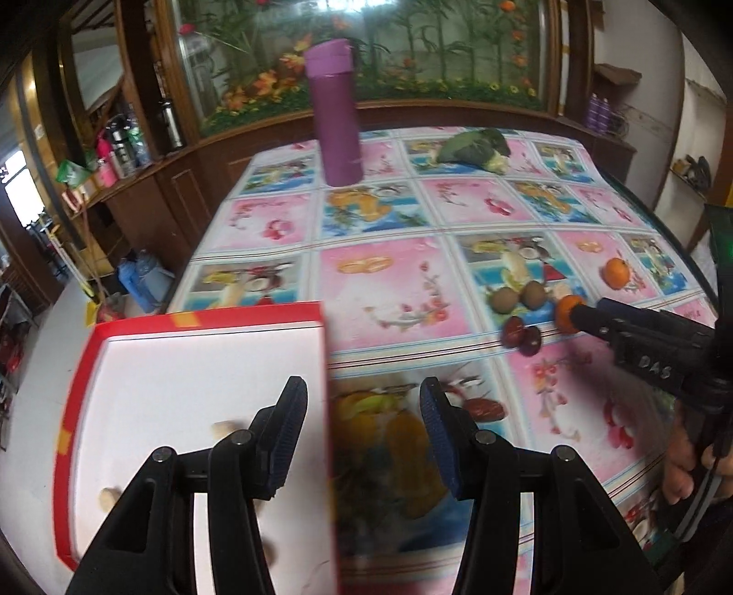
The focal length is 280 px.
measured depth of the spot at (484, 304) = 9 in
depth difference (the spot at (210, 144) farther than the spot at (533, 482)) = 38 in
the spot at (286, 299) z distance from camera = 10 in
camera range to the spot at (243, 298) = 10 in
